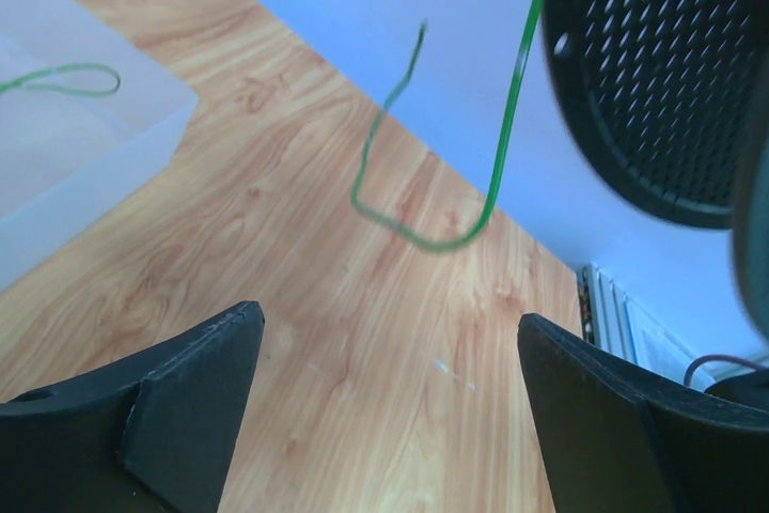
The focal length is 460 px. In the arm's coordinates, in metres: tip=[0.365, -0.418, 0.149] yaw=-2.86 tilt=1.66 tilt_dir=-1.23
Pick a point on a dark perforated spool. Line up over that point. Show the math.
Dark perforated spool: at (655, 61)
Going straight down, the gripper lands at: (241, 460)
Error right in the picture ≈ 0.013 m
Error up in the picture ≈ 0.021 m
Picture right, in the arm's axes = (cos(yaw), sin(yaw)) = (cos(-2.86), sin(-2.86)) = (-0.961, -0.278)
Picture up, in the arm's axes = (-sin(yaw), cos(yaw)) = (0.278, -0.961)
Move = error right * picture right + error up * picture up = 0.013 * (-0.961, -0.278) + 0.021 * (0.278, -0.961) = (-0.007, -0.024) m
New position = tip + move = (0.365, -0.418) + (-0.007, -0.024) = (0.358, -0.442) m
Distance to move = sqrt((-0.007)^2 + (-0.024)^2) = 0.025 m
Lined up to begin with (within 0.02 m)? 0.025 >= 0.02, so no
